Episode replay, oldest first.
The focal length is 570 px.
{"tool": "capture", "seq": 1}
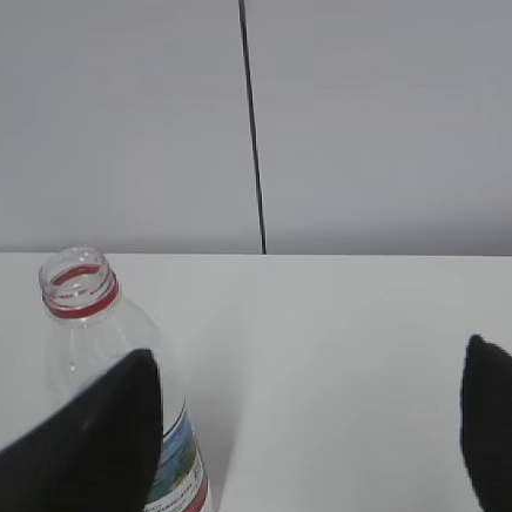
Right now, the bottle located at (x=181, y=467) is 9.1 inches from the gripper tips.
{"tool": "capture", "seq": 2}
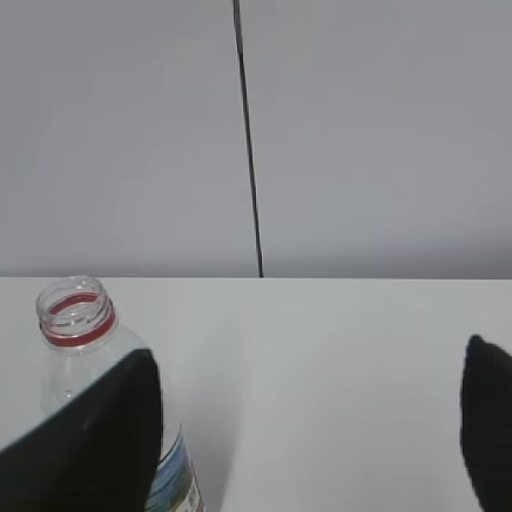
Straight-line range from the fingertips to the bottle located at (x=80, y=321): 6.5 inches.
